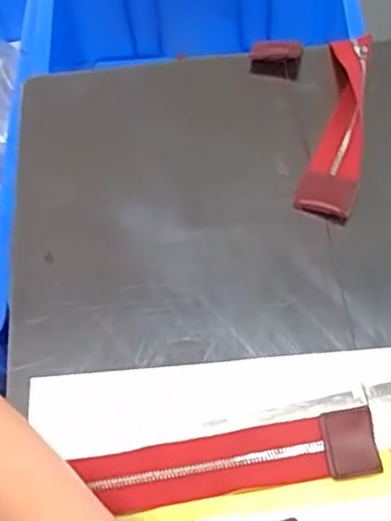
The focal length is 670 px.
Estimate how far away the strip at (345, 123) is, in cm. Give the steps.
Opposite edges: (363, 35), (322, 216)
True size ≈ 12.2 cm
Apparent size = √((363 − 322)² + (216 − 35)²) = 186 px
Depth = focal length × true size / apparent size = 670 × 12.2 / 186 = 43.9 cm
